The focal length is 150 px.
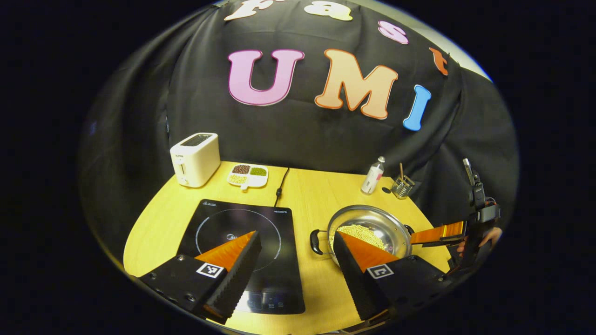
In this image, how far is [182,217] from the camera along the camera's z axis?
1.029 ft

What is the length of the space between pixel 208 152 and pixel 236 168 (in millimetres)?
152

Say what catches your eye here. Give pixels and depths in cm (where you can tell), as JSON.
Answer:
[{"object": "worktop", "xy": [316, 195], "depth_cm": 54.3}, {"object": "pot", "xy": [372, 225], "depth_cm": 38.0}, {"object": "cord", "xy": [280, 189]}, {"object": "divided dish", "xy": [247, 174], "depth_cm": 56.9}, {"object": "toaster", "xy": [195, 158], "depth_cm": 39.4}, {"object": "cooktop", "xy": [233, 222], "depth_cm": 31.0}]

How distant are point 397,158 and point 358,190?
0.327 meters

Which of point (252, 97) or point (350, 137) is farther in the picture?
point (350, 137)

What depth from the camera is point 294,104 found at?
51.4 cm

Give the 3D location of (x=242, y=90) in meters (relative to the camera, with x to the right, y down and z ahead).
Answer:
(-0.216, -0.359, 0.479)

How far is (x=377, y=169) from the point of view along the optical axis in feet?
1.723

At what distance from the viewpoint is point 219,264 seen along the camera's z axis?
0.076 metres

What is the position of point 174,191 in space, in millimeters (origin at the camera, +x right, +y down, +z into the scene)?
(-431, 87, 389)

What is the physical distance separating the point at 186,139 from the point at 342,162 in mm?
691

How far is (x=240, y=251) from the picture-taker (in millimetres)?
102

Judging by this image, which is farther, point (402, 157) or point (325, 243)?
point (402, 157)

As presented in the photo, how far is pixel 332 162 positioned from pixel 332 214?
0.305 meters

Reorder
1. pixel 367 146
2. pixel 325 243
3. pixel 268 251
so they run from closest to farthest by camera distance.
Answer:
pixel 268 251 < pixel 325 243 < pixel 367 146

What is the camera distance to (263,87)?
1.561ft

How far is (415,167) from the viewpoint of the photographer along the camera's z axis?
2.190 ft

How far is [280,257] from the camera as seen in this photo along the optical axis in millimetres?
256
